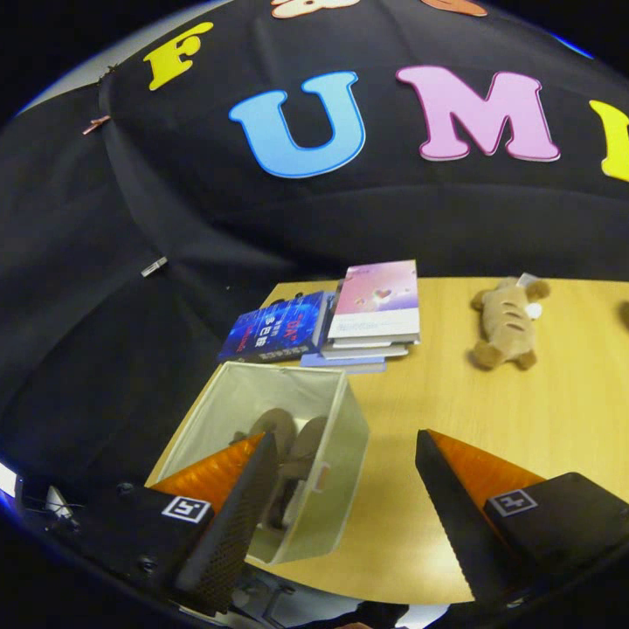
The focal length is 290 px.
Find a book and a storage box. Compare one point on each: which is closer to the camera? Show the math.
Book: pixel (376, 320), depth ≈ 50.5 cm
Storage box: pixel (252, 390), depth ≈ 42.8 cm
Comparison: 42.8 < 50.5
Closer to the camera: storage box
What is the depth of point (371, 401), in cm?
48.5
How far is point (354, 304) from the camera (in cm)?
56.0
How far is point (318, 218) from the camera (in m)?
0.717
